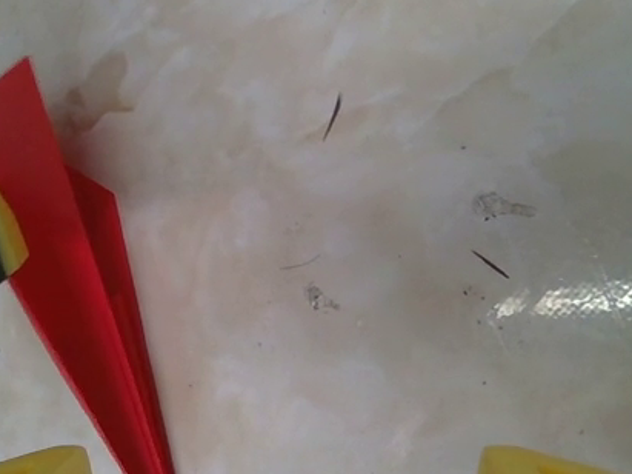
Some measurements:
Input: Distance of point (446,310) from the lens?
1) 8.3 cm 2) 14.5 cm
Output: 2
Input: Does point (359,428) or point (214,177) sit farther from the camera?
1) point (214,177) 2) point (359,428)
Output: 1
Input: Next: point (89,120) or point (46,151), which is closer to the camera?
1) point (89,120) 2) point (46,151)
Output: 2
Input: How far is point (89,120) to point (180,90)?
1) 5.2 cm 2) 9.6 cm
Output: 1
Input: Tell me which of point (412,417) and point (180,90) is more distant from the lens.
1) point (412,417) 2) point (180,90)
Output: 2
Input: Say how far point (46,151) is from point (359,428).
1) 13.7 cm 2) 21.4 cm
Output: 1
Input: How far is point (214,177) located from point (446,310)?
1) 8.7 cm 2) 12.4 cm
Output: 1
